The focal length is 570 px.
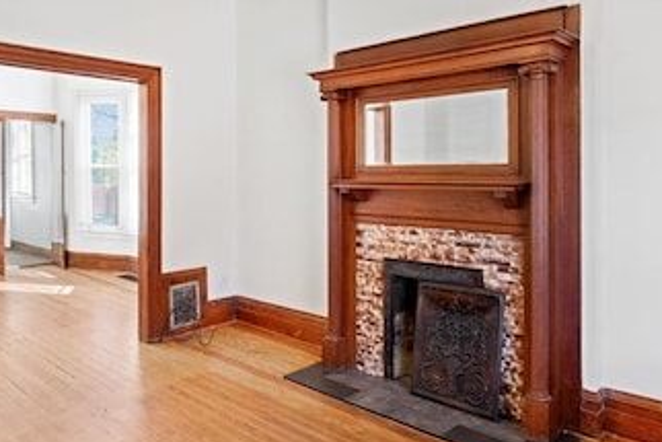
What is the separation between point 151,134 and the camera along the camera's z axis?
450 cm

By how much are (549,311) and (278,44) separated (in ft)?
9.75

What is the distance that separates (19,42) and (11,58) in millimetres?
128

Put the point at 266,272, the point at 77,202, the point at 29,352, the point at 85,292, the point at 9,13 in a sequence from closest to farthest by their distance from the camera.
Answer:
the point at 9,13 → the point at 29,352 → the point at 266,272 → the point at 85,292 → the point at 77,202

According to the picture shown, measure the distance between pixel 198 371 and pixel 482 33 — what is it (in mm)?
2866

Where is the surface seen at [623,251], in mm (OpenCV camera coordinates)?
(1493, 141, 3231)

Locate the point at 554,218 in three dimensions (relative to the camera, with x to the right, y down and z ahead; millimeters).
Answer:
(1127, -27, 3151)

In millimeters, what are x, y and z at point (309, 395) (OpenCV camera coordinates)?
(-163, 1069, 3651)

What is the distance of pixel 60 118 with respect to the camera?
25.0 ft

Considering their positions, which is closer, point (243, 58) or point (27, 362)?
point (27, 362)

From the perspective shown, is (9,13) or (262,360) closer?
(9,13)

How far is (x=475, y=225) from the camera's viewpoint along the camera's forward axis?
11.5 feet

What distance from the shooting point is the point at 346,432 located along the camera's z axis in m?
3.18

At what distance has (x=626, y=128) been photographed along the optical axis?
3168 mm

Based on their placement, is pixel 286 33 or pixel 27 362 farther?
pixel 286 33

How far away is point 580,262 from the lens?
325 cm

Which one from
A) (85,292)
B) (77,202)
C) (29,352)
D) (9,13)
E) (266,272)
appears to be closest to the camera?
(9,13)

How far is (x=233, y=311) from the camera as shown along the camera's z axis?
17.1 ft

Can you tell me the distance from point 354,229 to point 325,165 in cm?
60

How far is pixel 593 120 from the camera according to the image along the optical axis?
319cm

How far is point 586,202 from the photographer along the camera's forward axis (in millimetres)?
3211

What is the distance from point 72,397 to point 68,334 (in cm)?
138

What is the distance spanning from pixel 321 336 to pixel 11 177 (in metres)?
6.46
